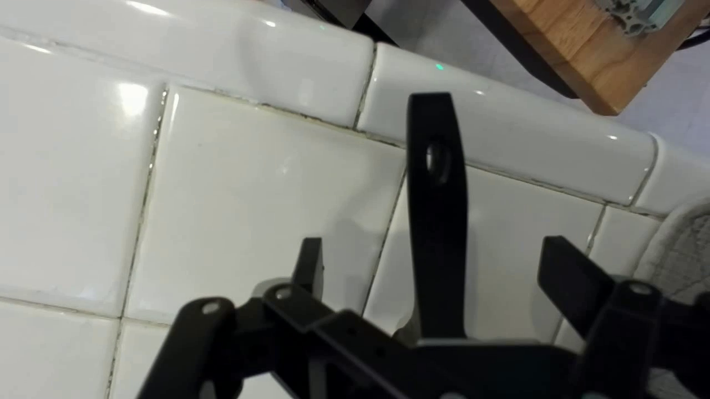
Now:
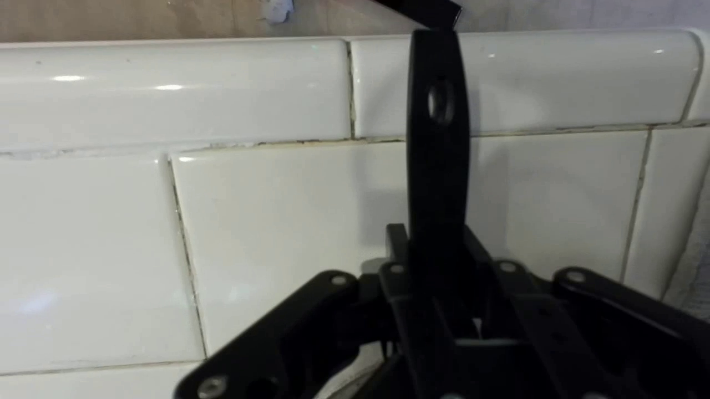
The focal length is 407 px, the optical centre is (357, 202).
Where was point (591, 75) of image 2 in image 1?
[570, 141]
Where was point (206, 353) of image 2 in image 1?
[124, 310]
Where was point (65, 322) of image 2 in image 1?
out of view
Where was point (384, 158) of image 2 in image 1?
[379, 160]
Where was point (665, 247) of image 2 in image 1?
hidden
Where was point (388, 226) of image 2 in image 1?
moved
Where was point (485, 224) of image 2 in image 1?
hidden
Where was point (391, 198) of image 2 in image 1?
[371, 198]
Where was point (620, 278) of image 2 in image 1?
[552, 338]
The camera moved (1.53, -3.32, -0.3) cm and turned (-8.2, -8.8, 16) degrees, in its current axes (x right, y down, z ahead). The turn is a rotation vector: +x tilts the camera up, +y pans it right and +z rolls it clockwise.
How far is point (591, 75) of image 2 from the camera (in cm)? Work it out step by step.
Same point in image 1: (570, 141)
Lens distortion: small
Without the rotation = (570, 141) rotated by (8.2, 8.8, -16) degrees = (630, -4)
Parallax in y = -4 - 75 = -79 px
Pixels from centre = -4 - 202 = -206 px
Depth = (focal length · move down - pixels from centre · move ahead) / parallax = (407 · (-3.32) - (-206) · (-0.3)) / (-79) = (-1351.24 - 61.8) / (-79) = -1413.04 / (-79) = 17.9 cm
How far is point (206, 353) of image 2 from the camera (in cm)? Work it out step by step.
Same point in image 1: (124, 310)
Lens distortion: small
Without the rotation = (124, 310) rotated by (8.2, 8.8, -16) degrees = (233, 291)
Parallax in y = 291 - 353 = -62 px
Pixels from centre = 291 - 202 = 89 px
Depth = (focal length · move down - pixels from centre · move ahead) / parallax = (407 · (-3.32) - 89 · (-0.3)) / (-62) = (-1351.24 - (-26.7)) / (-62) = -1324.54 / (-62) = 21.4 cm
